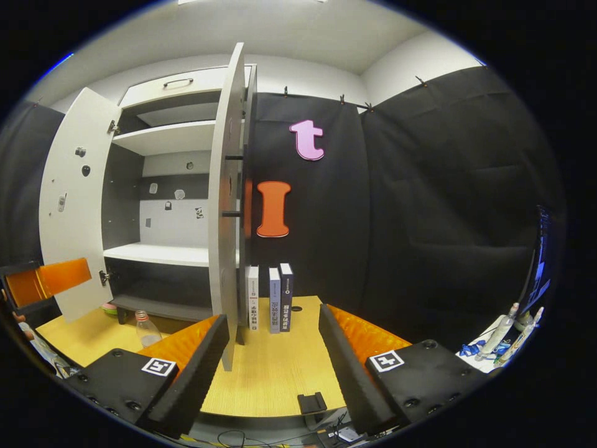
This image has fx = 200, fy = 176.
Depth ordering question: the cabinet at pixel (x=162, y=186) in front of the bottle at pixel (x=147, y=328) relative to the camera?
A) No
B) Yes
A) No

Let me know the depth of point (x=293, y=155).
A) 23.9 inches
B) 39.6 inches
B) 39.6 inches

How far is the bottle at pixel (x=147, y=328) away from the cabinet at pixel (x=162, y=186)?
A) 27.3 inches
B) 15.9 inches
A) 27.3 inches

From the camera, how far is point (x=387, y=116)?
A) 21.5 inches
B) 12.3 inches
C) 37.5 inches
C) 37.5 inches

